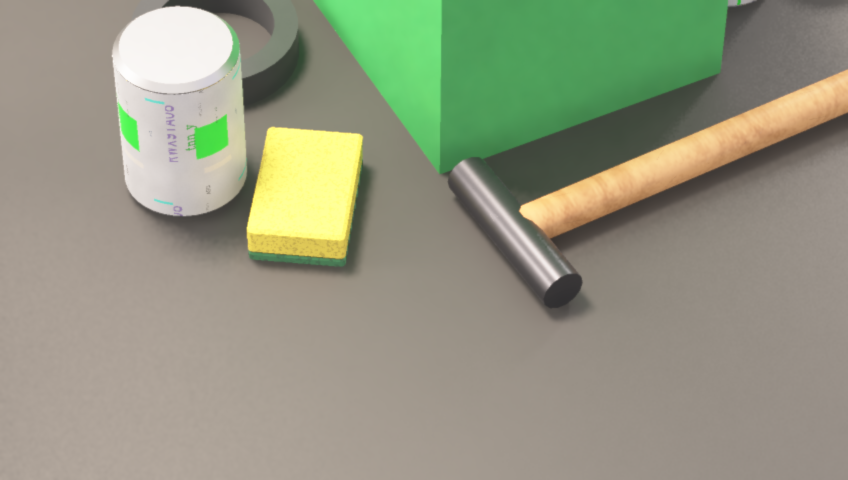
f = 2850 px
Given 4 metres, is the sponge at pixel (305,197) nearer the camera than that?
yes
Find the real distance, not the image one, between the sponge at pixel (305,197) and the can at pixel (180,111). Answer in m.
0.1 metres
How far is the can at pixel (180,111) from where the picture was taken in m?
1.6 metres
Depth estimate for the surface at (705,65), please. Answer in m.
1.8 metres
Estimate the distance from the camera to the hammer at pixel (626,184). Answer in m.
1.7 metres
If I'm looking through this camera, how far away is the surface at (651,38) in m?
1.7 metres
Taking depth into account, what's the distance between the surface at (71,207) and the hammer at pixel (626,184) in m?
0.3 metres
